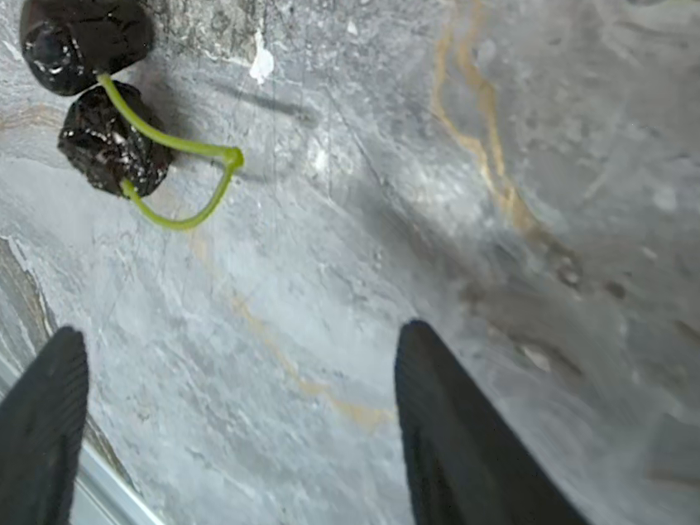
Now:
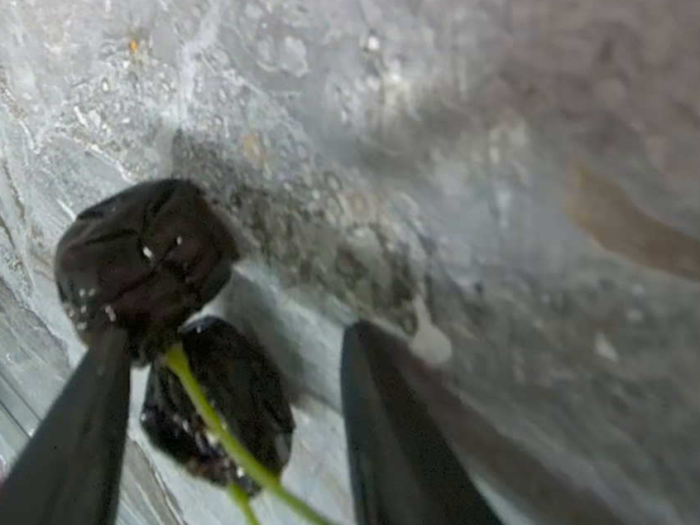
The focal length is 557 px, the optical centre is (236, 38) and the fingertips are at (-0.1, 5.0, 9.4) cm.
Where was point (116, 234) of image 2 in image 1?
out of view
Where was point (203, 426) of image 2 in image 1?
[117, 126]
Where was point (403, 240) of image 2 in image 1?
out of view
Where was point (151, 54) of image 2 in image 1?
out of view
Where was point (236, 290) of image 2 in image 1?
[145, 67]
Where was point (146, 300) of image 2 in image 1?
[95, 38]
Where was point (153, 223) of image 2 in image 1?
out of view
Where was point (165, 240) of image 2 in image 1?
[109, 4]
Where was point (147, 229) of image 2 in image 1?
out of view
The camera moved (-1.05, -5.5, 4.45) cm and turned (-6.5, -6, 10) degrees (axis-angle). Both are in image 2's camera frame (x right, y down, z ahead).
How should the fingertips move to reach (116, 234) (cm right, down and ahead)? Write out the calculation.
Same point in image 1: out of view, so can't triangulate
Depth by eye: about 10.0 cm
Right of the camera: about -2.1 cm
Down from the camera: about 3.3 cm
From the fingertips = (right, down, depth) - fingertips = (-2.1, 3.3, 10.0) - (-0.1, 5.0, 9.4) = (-2.0, -1.7, 0.6) cm
Between the fingers? maybe
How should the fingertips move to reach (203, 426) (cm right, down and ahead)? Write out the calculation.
Same point in image 1: (117, 126)
Lens distortion: small
Without the rotation = (117, 126) rotated by (6.5, 6, -10) degrees = (189, 75)
Shift in y = 75 - 426 = -351 px
Pixels from centre = 75 - 38 = 37 px
Depth = (focal length * move down - pixels from centre * move ahead) / shift = (557 * (-5.5) - 37 * 4.45) / (-351) = (-3063.5 - 164.65) / (-351) = -3228.15 / (-351) = 9.2 cm
Right of the camera: about -0.5 cm
Down from the camera: about 6.0 cm
From the fingertips = (right, down, depth) - fingertips = (-0.5, 6.0, 9.2) - (-0.1, 5.0, 9.4) = (-0.4, 1.0, -0.2) cm
Between the fingers? yes
